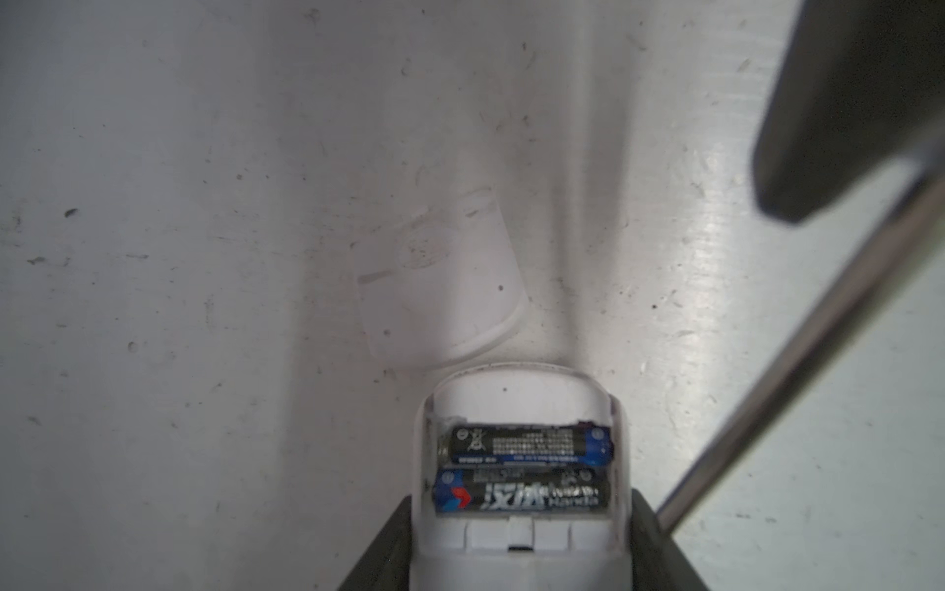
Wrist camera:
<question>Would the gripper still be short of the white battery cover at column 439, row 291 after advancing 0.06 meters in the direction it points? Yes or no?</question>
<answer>No.</answer>
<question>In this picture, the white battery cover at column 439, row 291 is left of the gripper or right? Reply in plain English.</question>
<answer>For alignment with the white battery cover at column 439, row 291, the direction of travel is left.</answer>
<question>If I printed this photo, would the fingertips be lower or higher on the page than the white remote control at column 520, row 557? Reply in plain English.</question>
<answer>In the photo, the fingertips appear higher than the white remote control at column 520, row 557.</answer>
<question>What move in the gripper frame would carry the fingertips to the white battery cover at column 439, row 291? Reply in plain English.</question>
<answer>Using the gripper's own axes, the move from the fingertips to the white battery cover at column 439, row 291 is 1.8 centimeters to the left, 5.0 centimeters up and 3.1 centimeters forward.</answer>
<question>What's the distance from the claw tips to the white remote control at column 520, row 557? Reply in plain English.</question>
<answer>The gap between the jaw tips and the white remote control at column 520, row 557 is about 2.2 centimeters.</answer>
